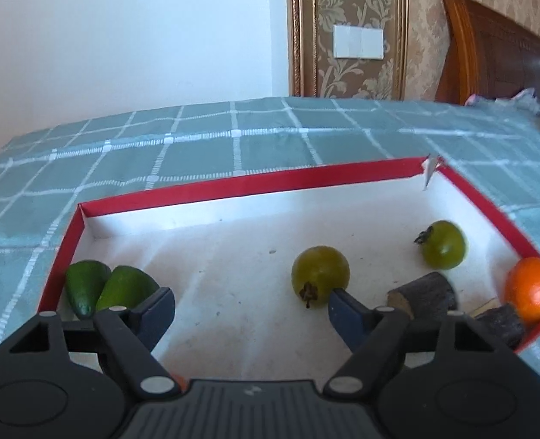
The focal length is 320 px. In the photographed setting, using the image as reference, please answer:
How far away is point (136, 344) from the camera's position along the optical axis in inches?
2.91

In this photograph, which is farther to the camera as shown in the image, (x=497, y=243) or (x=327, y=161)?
(x=327, y=161)

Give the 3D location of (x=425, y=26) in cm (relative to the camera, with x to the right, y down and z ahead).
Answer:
(53.8, -64.8, 85.9)

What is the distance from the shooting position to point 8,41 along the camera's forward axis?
476 mm

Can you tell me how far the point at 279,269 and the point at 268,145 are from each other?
0.697 ft

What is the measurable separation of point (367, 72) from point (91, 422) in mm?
949

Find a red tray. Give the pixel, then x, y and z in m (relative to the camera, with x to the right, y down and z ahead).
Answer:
(261, 181), at (-0.007, -0.029, 0.250)

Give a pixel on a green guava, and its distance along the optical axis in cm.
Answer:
(318, 274), 16.9 cm

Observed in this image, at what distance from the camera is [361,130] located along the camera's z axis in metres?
0.430

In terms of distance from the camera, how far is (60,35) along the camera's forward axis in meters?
0.535

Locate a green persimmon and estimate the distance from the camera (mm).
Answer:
[443,244], 194 mm

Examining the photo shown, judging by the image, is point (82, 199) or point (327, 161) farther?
point (327, 161)

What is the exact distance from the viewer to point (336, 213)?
0.855 feet

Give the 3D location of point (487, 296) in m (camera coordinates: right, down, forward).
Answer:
(0.153, 0.054, 0.184)

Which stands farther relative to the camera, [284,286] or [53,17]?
[53,17]

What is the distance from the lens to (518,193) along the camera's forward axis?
0.301m

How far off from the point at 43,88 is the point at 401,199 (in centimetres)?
78.3

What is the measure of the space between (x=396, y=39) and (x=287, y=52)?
36.8 cm

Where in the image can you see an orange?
(532, 289)

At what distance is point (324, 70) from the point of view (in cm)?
76.6

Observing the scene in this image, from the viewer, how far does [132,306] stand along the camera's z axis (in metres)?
0.150
